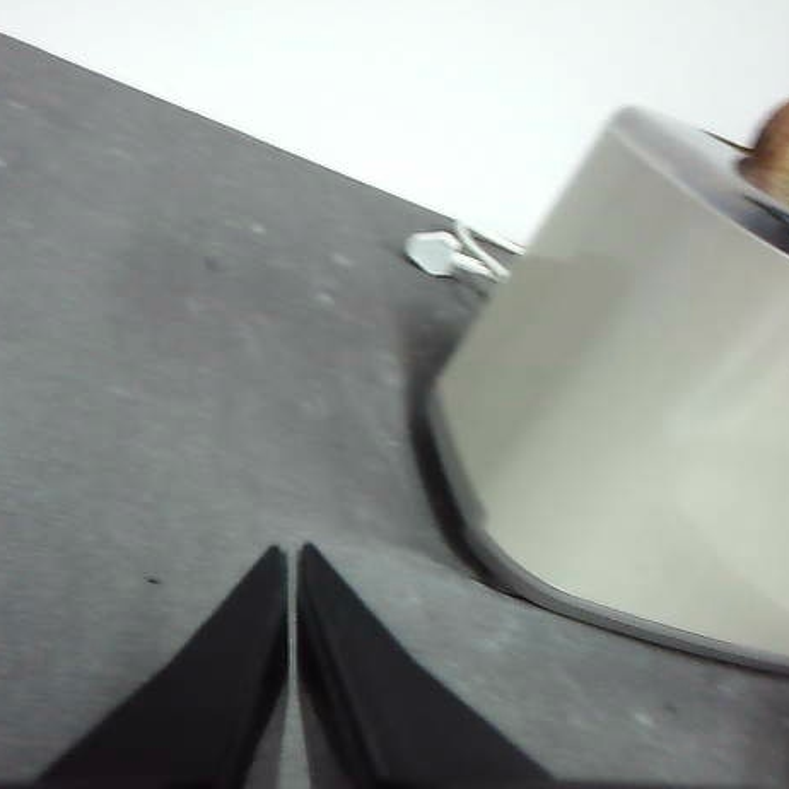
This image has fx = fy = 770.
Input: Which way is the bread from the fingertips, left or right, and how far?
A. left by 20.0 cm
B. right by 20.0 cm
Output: B
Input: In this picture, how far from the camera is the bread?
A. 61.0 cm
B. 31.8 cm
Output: B
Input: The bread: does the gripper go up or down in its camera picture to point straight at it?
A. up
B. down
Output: A
